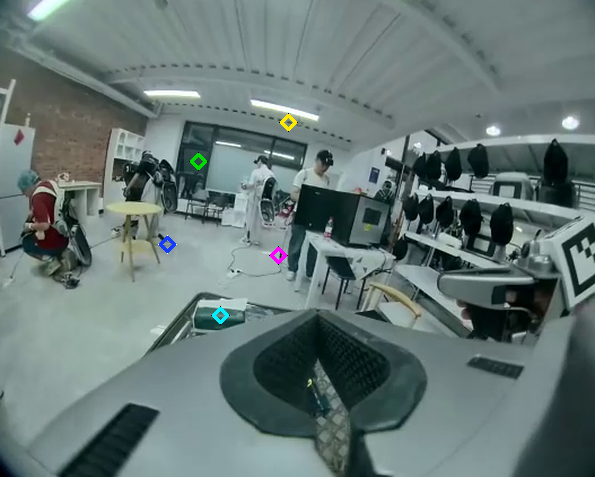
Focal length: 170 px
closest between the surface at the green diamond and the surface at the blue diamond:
The surface at the blue diamond
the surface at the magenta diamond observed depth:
2.93 m
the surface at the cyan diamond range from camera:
0.49 m
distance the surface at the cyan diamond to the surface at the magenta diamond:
2.44 m
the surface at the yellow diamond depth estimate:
3.82 m
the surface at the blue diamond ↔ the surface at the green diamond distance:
2.82 m
